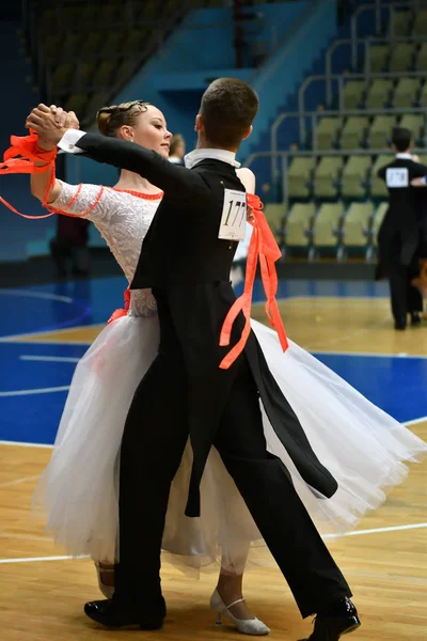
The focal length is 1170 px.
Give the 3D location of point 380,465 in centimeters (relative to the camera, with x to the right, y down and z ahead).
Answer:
(53, 46, 375)

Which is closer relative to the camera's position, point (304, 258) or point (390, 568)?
point (390, 568)

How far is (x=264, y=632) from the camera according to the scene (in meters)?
3.57

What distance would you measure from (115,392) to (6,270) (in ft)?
50.5

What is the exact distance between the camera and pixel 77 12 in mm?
21734

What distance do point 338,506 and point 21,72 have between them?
18873mm

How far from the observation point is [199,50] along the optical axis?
20734mm

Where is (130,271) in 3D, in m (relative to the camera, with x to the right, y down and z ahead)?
(-0.27, -0.16, 3.85)

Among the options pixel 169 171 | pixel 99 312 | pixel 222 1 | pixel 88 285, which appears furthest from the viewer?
pixel 222 1

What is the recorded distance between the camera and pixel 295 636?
11.6 feet

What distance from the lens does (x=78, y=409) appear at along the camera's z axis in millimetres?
3750

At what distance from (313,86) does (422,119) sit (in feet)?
9.25

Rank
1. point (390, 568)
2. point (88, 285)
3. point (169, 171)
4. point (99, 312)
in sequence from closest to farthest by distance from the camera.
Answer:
point (169, 171) → point (390, 568) → point (99, 312) → point (88, 285)

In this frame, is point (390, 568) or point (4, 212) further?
point (4, 212)

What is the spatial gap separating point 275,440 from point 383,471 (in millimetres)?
379

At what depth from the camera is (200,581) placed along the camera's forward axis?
13.6ft

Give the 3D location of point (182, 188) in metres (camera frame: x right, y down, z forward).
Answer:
(-0.09, -0.37, 3.24)

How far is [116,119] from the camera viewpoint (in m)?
3.95

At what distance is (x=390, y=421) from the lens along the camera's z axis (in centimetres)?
397

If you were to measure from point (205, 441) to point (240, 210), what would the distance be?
68 centimetres

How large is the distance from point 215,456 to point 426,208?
845cm

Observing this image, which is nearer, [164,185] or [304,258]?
[164,185]

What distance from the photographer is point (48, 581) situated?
13.6ft
